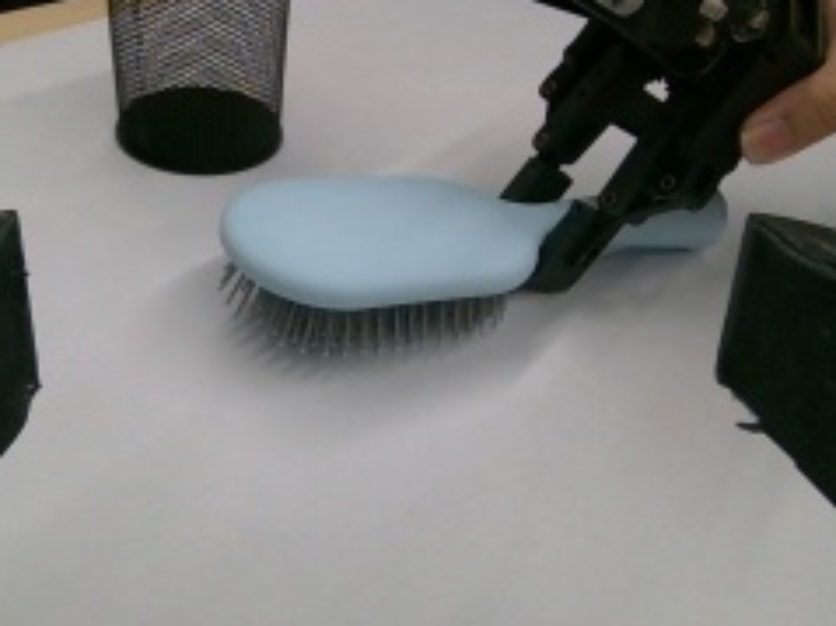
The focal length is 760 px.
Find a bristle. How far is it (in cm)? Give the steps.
Pixel: (316, 330)
Edge pixels: (233, 306), (477, 331)
Size in pixels = √((477 - 233)² + (331 - 306)²) = 245 px
Physical size ≈ 9.2 cm
Distance = focal length · physical size / size in pixels = 760 · 9.2 / 245 = 28.5 cm
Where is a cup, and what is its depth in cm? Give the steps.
Pixel: (222, 96)
Edge pixels: (113, 40), (285, 40)
Size in pixels = 285 - 113 = 172 px
Physical size ≈ 7.5 cm
Distance = focal length · physical size / size in pixels = 760 · 7.5 / 172 = 33.1 cm
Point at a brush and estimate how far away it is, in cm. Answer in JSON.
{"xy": [376, 260], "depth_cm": 25.2}
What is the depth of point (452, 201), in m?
0.29
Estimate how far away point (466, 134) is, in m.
0.42
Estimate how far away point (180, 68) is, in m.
0.33
